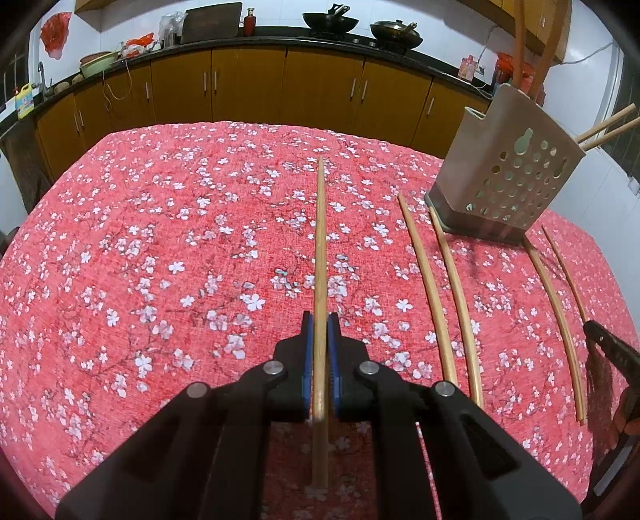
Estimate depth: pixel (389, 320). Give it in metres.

0.139

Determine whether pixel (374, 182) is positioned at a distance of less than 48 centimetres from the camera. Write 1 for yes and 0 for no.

1

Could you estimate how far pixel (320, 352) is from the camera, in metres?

0.107

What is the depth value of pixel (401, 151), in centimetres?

29.7

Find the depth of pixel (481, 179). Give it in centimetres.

15.9

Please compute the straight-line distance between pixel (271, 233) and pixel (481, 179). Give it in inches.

6.7

